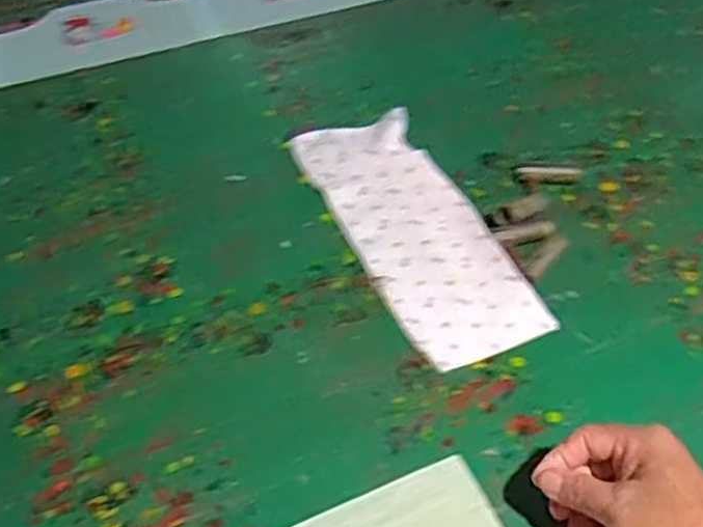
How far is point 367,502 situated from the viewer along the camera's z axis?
55.2 cm

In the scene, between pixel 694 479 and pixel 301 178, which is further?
pixel 301 178

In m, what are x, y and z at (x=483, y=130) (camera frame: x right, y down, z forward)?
(0.144, -0.145, 0.818)

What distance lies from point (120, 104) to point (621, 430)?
2.018ft

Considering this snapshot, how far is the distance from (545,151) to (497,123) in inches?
2.62

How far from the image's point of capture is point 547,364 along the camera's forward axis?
62.8 cm

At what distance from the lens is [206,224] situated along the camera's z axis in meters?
0.732

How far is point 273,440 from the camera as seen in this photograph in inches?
23.27

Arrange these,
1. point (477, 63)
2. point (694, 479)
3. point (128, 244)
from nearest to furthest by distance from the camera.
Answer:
1. point (694, 479)
2. point (128, 244)
3. point (477, 63)

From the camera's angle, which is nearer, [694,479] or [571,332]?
[694,479]

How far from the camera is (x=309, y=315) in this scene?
659 millimetres

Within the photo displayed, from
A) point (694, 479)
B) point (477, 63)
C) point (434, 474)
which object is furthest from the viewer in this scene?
point (477, 63)

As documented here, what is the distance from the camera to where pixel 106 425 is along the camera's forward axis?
60.5cm

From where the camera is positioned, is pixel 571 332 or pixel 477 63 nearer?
pixel 571 332

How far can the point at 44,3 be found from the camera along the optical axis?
3.196 ft

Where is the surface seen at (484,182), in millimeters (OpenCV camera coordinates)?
(135, -83, 762)

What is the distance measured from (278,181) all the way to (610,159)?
34.4cm

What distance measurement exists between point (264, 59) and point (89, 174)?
24.1cm

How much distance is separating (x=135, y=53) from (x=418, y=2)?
1.137 feet

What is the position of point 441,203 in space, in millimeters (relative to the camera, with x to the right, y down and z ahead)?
(87, -58, 727)

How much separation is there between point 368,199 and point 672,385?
0.325 meters

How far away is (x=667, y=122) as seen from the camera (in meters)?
0.808

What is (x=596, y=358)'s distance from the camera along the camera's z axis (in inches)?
24.88
